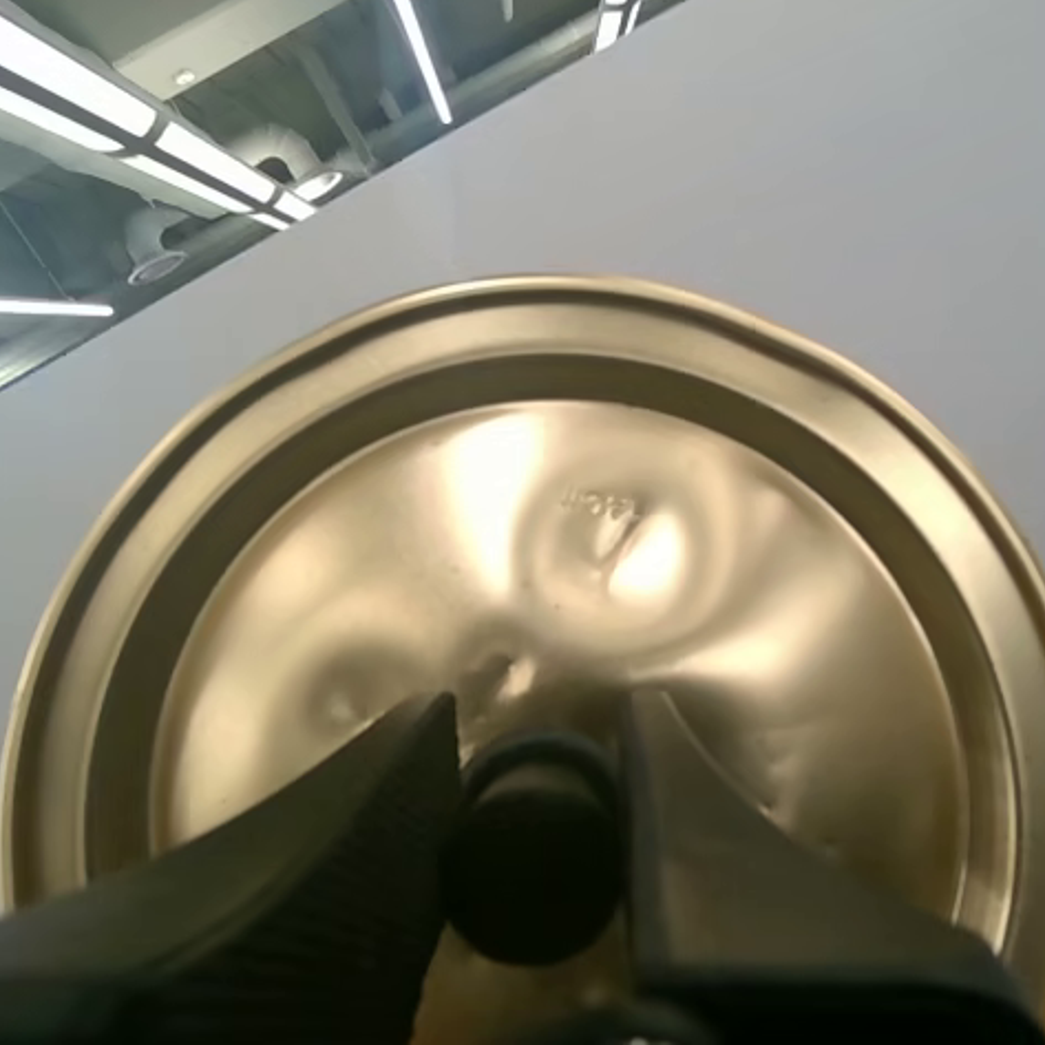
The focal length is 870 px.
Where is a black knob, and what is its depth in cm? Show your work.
Location: (533, 858)
Edges: (533, 739), (533, 964)
Size in the image = 964 - 739 = 225 px
True size ≈ 2.9 cm
Depth = focal length · true size / size in the image = 870 · 2.9 / 225 = 11.2 cm
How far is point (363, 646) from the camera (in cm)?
14.4
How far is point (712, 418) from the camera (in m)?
0.14
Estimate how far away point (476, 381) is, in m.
0.14
